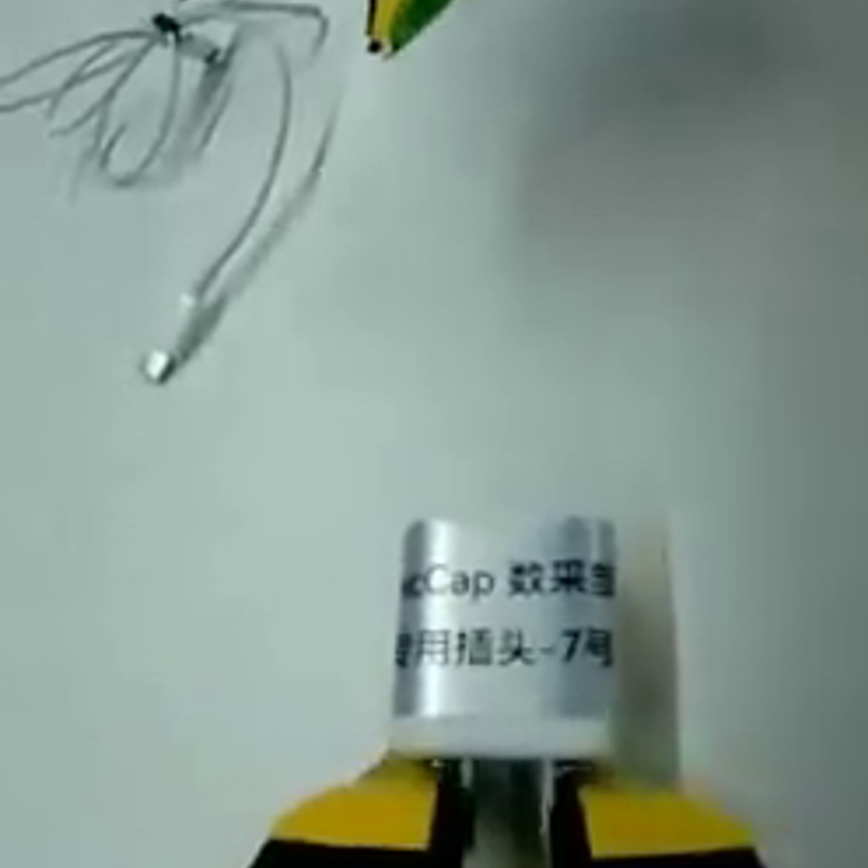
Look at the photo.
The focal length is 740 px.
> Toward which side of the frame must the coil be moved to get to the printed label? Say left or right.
Right.
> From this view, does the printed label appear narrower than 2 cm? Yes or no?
No.
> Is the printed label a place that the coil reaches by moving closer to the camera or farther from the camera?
Closer.
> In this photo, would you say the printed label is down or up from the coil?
Down.
